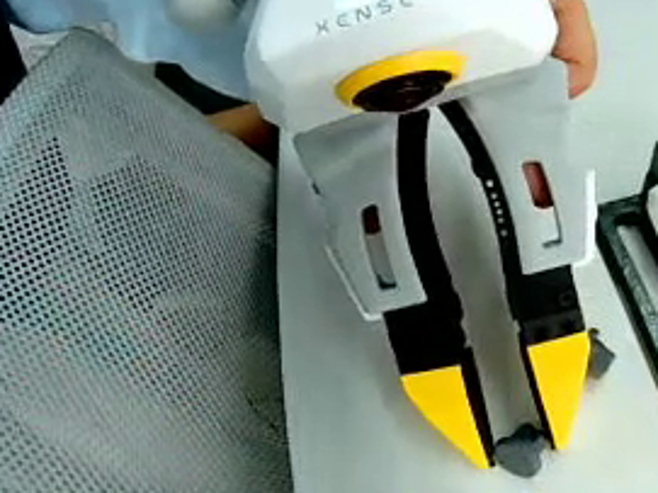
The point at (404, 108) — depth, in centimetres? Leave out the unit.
11.2
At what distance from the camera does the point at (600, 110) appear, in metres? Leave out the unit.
0.260
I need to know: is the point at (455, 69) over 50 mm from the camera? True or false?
true
